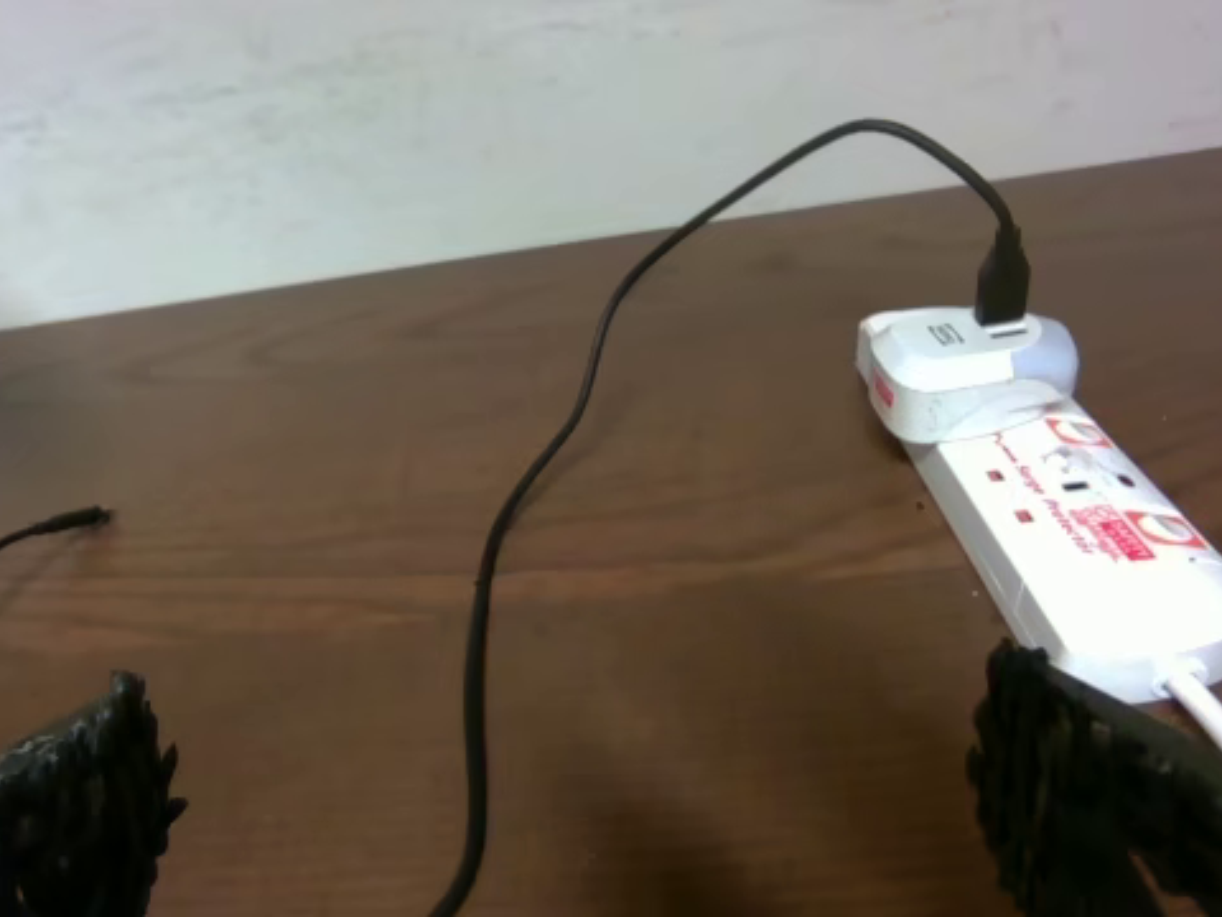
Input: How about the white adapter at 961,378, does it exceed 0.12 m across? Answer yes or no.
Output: no
